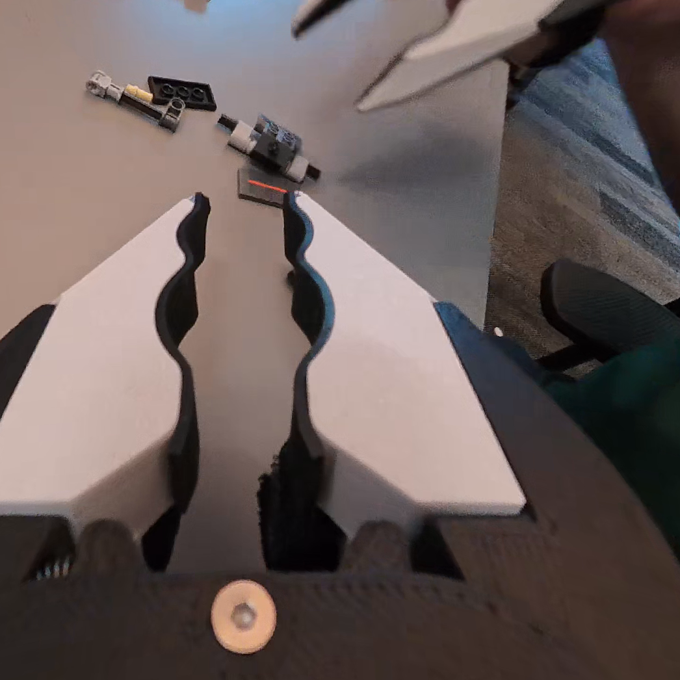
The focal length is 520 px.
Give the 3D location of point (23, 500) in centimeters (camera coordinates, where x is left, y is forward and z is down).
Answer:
(3.9, 6.1, 1.9)

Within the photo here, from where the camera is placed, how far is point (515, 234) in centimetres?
180.6

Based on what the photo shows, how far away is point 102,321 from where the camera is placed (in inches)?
3.32

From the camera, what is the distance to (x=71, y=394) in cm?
7.3

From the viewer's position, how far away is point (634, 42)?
0.279 meters

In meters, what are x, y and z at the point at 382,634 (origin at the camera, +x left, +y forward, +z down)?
(-0.003, 0.055, 0.026)

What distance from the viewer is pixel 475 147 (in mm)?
353

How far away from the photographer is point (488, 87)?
0.406 m

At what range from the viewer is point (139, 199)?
0.638ft

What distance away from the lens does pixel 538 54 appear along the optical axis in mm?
215

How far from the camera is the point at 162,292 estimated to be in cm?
9.2

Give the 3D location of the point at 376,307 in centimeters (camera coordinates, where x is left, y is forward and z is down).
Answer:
(-0.5, 9.6, -0.7)
